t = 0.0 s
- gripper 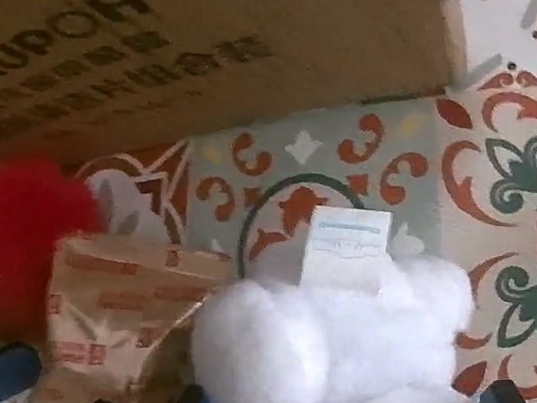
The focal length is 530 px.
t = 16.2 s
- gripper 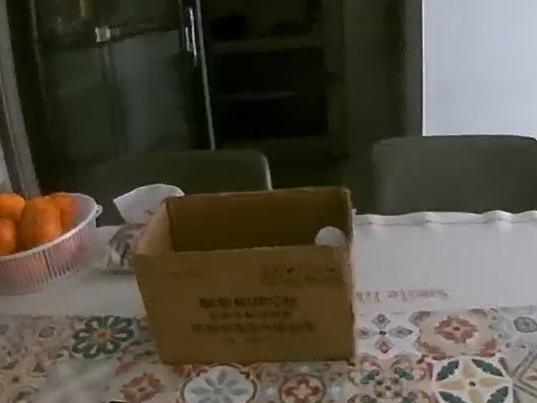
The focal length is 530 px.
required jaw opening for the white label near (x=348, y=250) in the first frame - 18 millimeters
